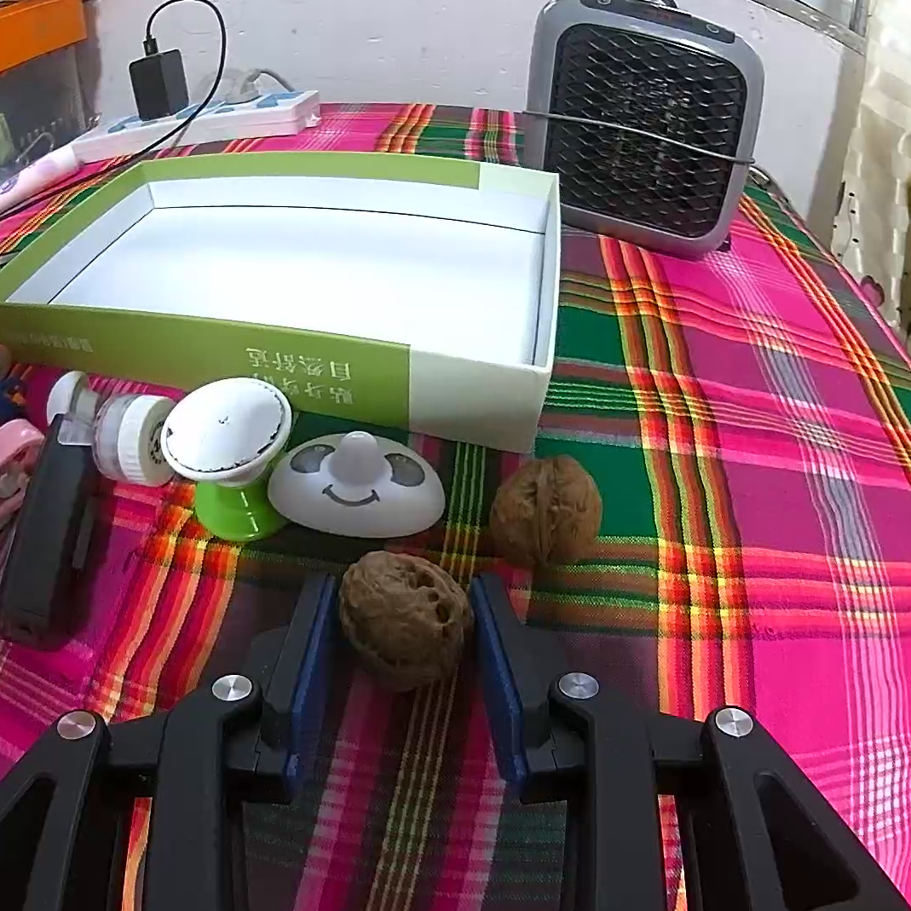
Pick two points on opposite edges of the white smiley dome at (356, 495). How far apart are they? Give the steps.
True size ≈ 2.5 cm
Opposite edges: (349, 537), (367, 432)
Apparent size = √((367 − 349)² + (537 − 432)²) = 107 px
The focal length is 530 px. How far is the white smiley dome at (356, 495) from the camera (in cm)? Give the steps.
Distance = focal length × true size ÷ apparent size = 530 × 2.5 ÷ 107 = 12.4 cm
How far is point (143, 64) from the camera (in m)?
0.338
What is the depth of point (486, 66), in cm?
43.6
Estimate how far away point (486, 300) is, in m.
0.204
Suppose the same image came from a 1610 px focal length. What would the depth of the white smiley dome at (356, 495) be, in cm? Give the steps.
Distance = focal length × true size ÷ apparent size = 1610 × 2.5 ÷ 107 = 37.6 cm
